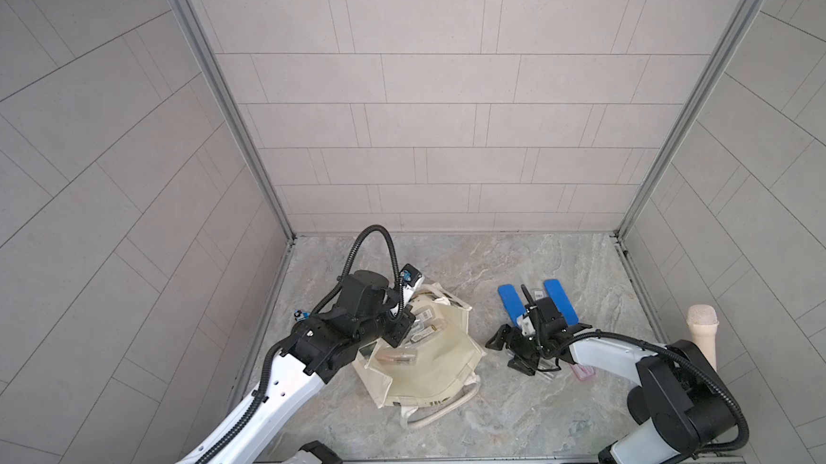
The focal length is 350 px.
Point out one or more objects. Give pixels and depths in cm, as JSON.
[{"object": "clear case with pink compass", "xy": [386, 357], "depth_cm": 88.2}, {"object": "pink plastic case", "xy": [581, 371], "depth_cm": 88.1}, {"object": "cream canvas tote bag", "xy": [432, 374], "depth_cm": 83.2}, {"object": "beige microphone on stand", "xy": [702, 320], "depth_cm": 64.0}]
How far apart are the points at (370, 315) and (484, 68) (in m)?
0.66
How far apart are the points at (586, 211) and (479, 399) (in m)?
0.72
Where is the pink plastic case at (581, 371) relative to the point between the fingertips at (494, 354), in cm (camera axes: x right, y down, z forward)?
21.5, 3.8, -2.0
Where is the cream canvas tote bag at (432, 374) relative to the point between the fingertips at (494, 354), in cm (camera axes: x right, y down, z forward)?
-15.8, 2.9, -6.9
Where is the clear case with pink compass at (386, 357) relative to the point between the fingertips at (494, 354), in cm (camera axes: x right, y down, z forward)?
-27.6, 0.1, -1.9
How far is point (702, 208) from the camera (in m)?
0.88
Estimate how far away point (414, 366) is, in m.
0.87
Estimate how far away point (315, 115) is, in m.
0.93
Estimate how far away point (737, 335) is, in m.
0.79
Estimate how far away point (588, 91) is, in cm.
88.5
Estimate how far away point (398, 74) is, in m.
0.85
